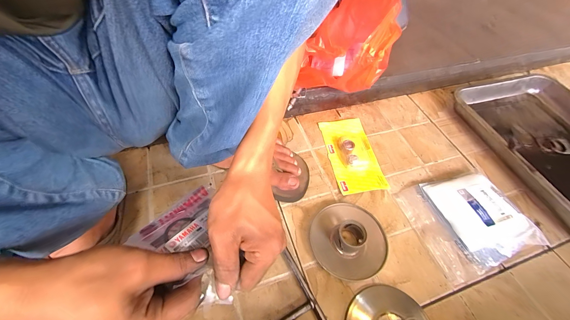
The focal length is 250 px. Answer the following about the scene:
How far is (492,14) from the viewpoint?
903 millimetres

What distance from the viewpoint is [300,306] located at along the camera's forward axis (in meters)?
0.326

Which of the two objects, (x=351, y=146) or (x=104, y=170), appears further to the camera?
(x=351, y=146)

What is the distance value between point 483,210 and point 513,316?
0.482 ft

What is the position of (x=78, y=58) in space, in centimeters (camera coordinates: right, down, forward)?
(-20.4, -10.0, 24.3)

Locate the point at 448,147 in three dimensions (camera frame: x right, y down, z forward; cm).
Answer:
(34.6, -2.6, 52.2)

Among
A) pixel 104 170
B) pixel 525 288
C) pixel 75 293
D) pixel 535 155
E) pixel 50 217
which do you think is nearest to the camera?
pixel 75 293

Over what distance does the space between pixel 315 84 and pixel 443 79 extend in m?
0.393

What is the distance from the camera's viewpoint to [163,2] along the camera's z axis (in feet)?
0.466

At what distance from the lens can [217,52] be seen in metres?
0.154

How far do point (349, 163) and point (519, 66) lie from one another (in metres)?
0.723

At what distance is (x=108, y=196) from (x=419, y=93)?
0.683 metres

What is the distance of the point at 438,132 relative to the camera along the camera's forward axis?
548 mm

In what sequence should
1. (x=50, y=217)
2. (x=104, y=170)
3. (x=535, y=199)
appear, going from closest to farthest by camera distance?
(x=50, y=217) → (x=104, y=170) → (x=535, y=199)

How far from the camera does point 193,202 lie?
0.297m

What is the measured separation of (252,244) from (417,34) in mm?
865

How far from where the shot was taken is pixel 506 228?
38.6cm

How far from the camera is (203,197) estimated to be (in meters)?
0.303

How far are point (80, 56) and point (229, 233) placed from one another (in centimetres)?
22.9

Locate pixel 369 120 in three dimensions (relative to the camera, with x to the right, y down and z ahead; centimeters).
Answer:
(19.0, -8.9, 55.3)

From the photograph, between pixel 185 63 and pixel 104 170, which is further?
pixel 104 170

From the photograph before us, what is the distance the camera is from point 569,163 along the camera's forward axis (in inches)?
21.82

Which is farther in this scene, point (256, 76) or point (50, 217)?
point (50, 217)
